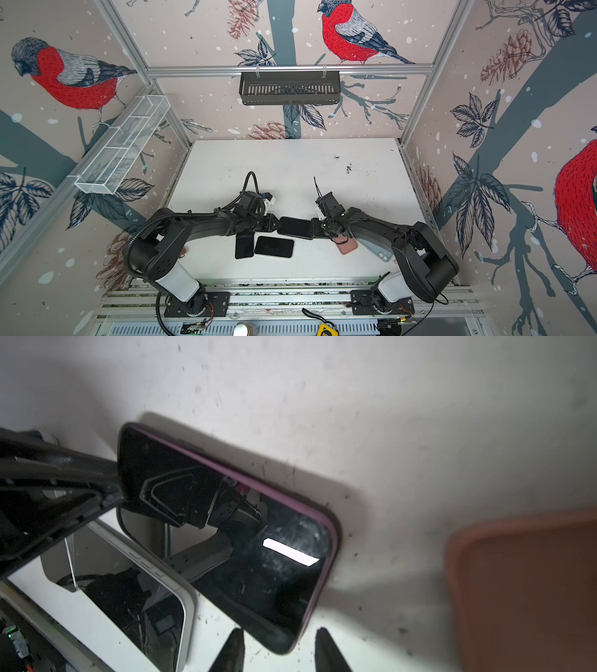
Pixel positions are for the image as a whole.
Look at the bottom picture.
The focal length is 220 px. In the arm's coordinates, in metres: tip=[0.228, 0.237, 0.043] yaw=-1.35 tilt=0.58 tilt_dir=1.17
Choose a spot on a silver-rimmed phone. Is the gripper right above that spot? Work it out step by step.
Silver-rimmed phone: pixel (127, 591)
Going straight down, the gripper lands at: (295, 613)
Error right in the picture ≈ -0.143 m
Error up in the picture ≈ -0.021 m (measured in the arm's xy plane; from this camera angle, the point appears above the landing spot)
Picture right, in the arm's axes = (cos(yaw), sin(yaw)) = (cos(-1.35), sin(-1.35)) = (0.219, -0.976)
Picture up, in the arm's axes = (-sin(yaw), cos(yaw)) = (0.976, 0.219)
Move = error right * picture right + error up * picture up = -0.143 * (0.219, -0.976) + (-0.021) * (0.976, 0.219) = (-0.052, 0.135) m
Goal = tip + move = (0.228, 0.237) + (-0.052, 0.135) = (0.176, 0.372) m
Length of the move = sqrt((-0.052)^2 + 0.135^2) = 0.145 m
Lined up (within 0.02 m)? 0.145 >= 0.02, so no
